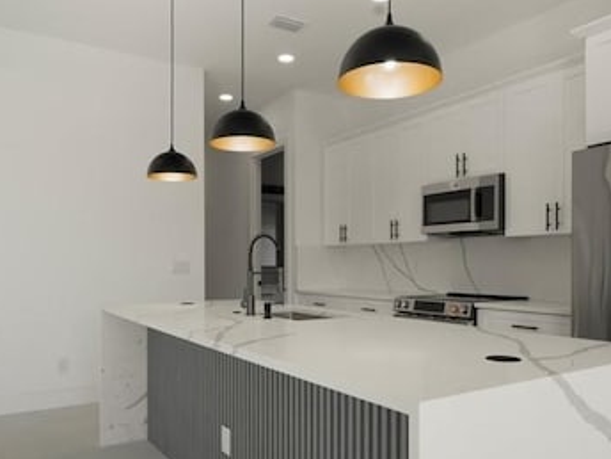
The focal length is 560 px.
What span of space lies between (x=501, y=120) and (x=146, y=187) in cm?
294

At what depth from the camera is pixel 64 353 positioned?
14.4 feet

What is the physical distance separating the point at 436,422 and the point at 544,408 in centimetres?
34

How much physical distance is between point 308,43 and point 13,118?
2.35 metres

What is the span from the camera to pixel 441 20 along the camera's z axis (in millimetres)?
4139

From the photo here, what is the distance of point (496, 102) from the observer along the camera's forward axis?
3.94 meters

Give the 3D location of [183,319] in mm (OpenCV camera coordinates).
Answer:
(-579, 431, 2623)

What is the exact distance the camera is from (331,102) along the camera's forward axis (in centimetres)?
597

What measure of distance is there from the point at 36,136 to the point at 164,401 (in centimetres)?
245

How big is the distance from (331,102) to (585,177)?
3492 millimetres

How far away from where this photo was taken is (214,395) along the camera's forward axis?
8.72 feet

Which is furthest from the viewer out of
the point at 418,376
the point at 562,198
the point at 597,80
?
the point at 562,198

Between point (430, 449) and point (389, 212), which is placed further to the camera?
point (389, 212)

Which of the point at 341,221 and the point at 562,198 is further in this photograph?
the point at 341,221

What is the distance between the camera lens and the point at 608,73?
288 cm

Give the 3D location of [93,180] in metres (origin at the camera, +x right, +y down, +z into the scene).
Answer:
(-1.76, -0.39, 4.66)

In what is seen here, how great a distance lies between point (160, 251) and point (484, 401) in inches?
162

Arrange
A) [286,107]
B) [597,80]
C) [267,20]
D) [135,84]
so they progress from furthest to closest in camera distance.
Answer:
[286,107]
[135,84]
[267,20]
[597,80]

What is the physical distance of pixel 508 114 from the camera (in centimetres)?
384

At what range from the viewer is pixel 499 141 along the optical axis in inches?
154

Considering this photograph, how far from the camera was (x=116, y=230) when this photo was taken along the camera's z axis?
4738 millimetres

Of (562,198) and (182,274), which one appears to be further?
(182,274)

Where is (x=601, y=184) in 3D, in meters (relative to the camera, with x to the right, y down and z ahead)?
(1.45, -0.21, 2.77)
